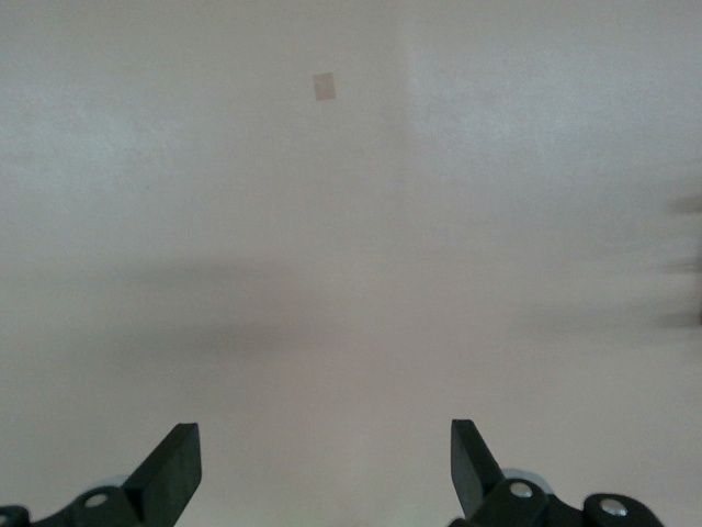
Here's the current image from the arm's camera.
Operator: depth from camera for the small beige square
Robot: ~19.9 inches
